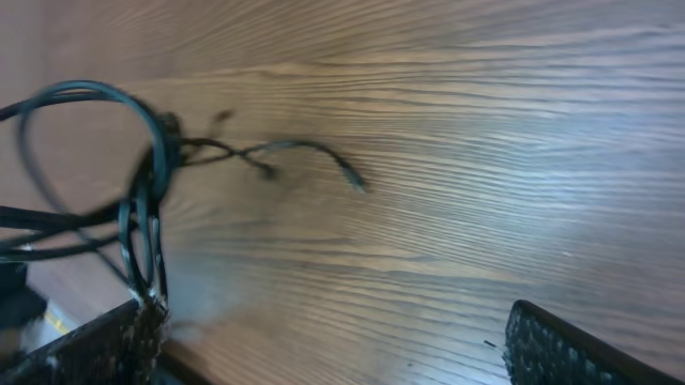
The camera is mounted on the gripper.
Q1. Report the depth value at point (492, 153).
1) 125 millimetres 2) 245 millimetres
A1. 2)

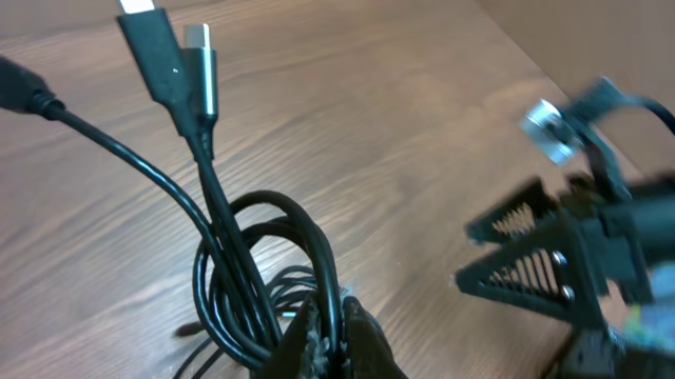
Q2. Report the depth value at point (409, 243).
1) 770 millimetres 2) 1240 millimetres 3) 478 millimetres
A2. 3)

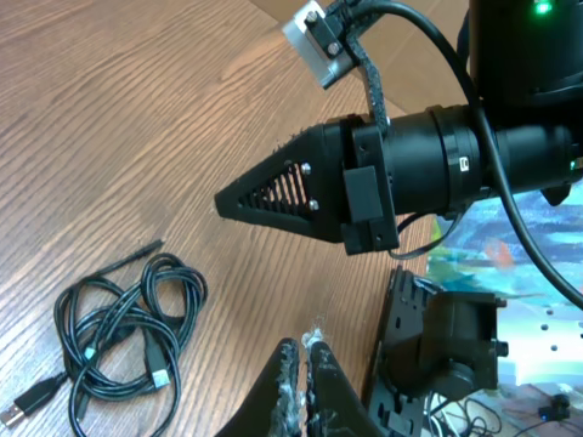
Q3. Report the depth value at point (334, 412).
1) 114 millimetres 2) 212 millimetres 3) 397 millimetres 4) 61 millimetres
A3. 4)

